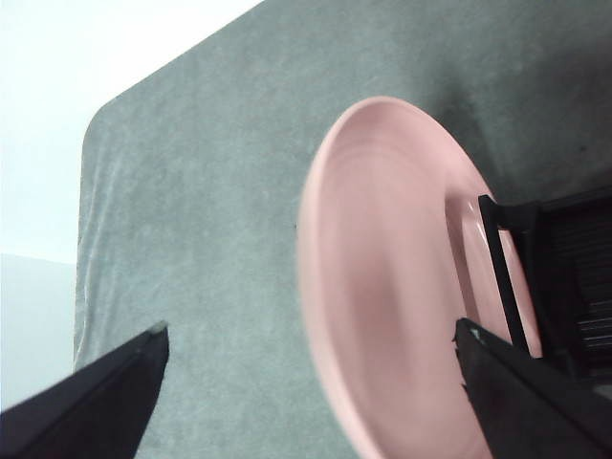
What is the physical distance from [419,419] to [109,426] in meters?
0.144

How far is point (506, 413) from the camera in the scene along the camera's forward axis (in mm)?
96

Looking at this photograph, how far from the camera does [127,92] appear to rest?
2.102ft

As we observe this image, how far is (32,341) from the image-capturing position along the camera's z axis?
1097 mm

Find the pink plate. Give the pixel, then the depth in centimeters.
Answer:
(401, 307), 22.3 centimeters

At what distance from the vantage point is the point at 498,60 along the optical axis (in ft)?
1.121

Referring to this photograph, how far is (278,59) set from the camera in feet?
1.572

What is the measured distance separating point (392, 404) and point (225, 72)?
0.451 m

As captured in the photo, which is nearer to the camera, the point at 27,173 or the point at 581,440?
the point at 581,440

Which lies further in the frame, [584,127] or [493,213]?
[584,127]

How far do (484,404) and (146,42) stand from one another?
1.918 feet

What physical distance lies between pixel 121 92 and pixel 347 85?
15.22 inches

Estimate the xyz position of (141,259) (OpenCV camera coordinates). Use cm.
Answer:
(-21.3, 3.6, 53.7)

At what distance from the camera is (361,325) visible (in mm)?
197

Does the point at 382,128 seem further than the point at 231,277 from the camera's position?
No

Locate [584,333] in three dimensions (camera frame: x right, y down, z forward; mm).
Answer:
(165, 63, 265)

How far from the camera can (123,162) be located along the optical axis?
0.606 meters

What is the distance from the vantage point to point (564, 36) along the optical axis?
1.044 feet
